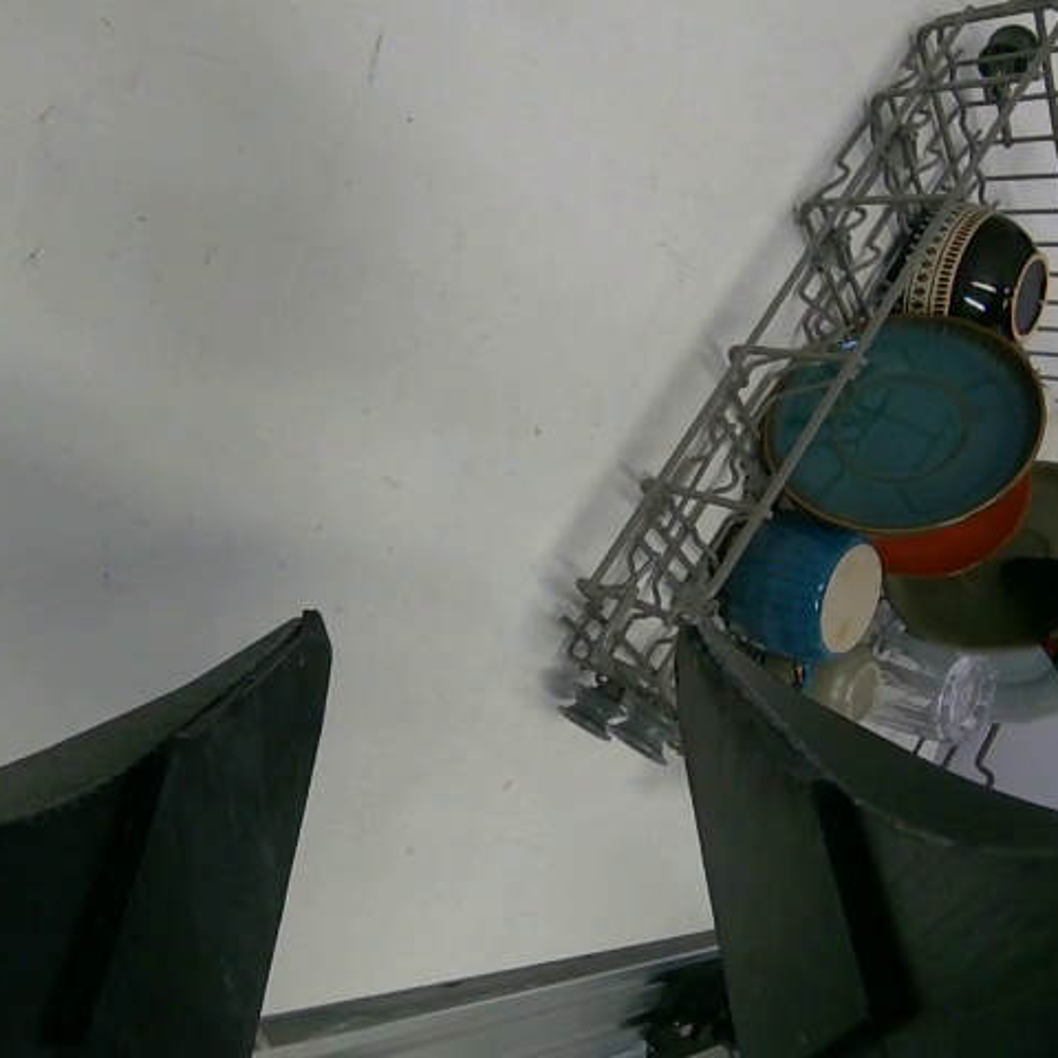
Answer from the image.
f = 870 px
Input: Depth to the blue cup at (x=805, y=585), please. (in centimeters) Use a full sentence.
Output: The depth of the blue cup at (x=805, y=585) is 44.9 centimeters.
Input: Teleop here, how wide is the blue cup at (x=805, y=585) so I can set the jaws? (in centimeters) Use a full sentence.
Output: The real-world width of the blue cup at (x=805, y=585) is close to 8.2 centimeters.
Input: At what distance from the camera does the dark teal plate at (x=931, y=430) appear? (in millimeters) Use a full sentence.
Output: In this image, the depth of the dark teal plate at (x=931, y=430) is roughly 456 millimeters.
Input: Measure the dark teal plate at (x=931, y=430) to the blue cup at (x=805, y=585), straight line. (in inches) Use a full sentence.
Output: As the crow flies, the dark teal plate at (x=931, y=430) to the blue cup at (x=805, y=585) is 4.2 inches.
